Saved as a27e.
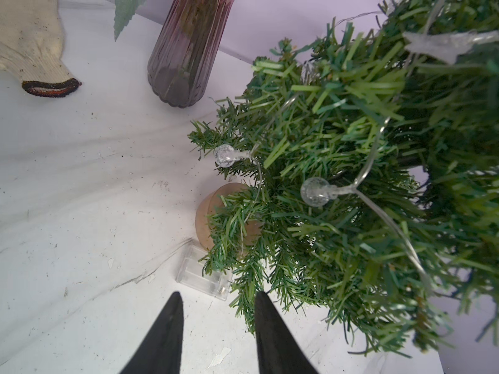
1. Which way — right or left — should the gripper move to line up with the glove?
left
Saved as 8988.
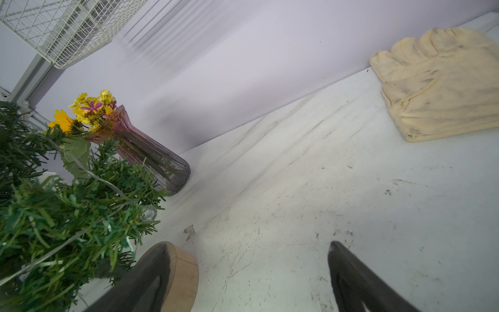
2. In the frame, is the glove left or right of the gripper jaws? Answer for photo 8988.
right
